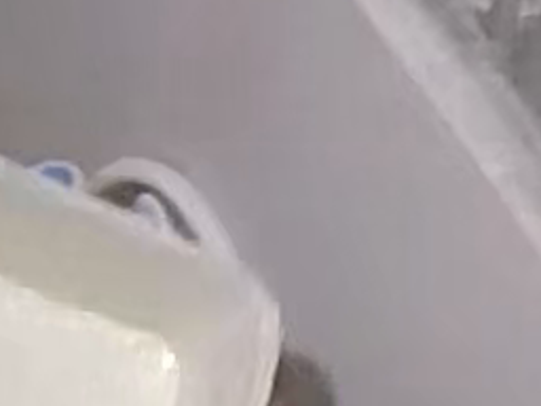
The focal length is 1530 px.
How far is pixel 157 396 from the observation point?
22.33 inches

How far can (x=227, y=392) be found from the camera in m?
0.537

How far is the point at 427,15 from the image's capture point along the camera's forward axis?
0.540m

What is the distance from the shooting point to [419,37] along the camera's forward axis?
545 millimetres

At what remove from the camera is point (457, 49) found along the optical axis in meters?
0.531

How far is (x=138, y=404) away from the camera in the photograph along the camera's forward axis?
1.855 feet

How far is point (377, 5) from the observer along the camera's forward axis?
561mm

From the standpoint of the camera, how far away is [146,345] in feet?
1.877

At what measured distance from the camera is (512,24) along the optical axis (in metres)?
0.504
